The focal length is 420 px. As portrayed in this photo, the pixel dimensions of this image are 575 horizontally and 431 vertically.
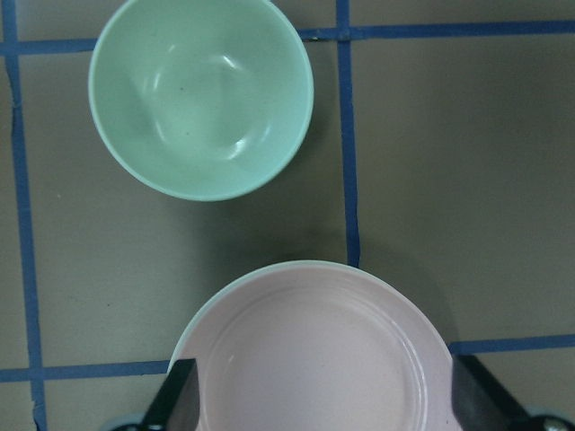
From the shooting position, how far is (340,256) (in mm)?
347

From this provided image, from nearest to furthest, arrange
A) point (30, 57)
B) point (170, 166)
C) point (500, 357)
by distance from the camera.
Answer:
1. point (170, 166)
2. point (30, 57)
3. point (500, 357)

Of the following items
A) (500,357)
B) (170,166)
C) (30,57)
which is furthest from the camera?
(500,357)

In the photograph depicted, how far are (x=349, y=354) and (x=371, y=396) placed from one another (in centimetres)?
4.0

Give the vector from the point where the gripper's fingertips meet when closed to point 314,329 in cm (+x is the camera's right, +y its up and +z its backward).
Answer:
(0.8, -3.5, -18.0)

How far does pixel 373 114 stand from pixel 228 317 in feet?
0.66

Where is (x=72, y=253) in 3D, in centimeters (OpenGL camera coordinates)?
(-17.5, -2.9, -33.6)

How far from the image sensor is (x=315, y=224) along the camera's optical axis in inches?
13.61

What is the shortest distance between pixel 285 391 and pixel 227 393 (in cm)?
4.7

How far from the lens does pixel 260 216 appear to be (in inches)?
13.53

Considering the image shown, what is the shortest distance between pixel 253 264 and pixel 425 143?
0.17 m

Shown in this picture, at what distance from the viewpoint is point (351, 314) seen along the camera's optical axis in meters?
0.34

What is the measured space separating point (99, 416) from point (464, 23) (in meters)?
0.44

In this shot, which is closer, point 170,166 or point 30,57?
point 170,166

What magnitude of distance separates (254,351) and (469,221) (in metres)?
0.21

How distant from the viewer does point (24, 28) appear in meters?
0.33

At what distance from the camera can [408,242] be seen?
349 millimetres

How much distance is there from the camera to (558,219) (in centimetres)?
35.7

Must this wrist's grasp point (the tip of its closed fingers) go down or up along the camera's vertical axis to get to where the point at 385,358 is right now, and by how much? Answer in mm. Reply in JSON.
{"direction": "down", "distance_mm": 59}

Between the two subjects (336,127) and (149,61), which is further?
(336,127)

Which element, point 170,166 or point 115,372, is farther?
point 115,372

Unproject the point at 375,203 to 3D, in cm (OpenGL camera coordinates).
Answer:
(7.1, 1.2, -34.7)

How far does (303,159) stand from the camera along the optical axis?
1.129 feet

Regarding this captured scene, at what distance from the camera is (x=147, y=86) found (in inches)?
12.45

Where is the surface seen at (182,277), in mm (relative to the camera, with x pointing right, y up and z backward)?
(-88, -50, -341)

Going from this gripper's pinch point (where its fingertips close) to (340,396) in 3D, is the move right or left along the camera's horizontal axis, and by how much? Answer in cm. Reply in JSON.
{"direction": "right", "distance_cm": 3.0}

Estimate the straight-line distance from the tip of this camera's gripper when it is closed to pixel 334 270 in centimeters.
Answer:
15.5
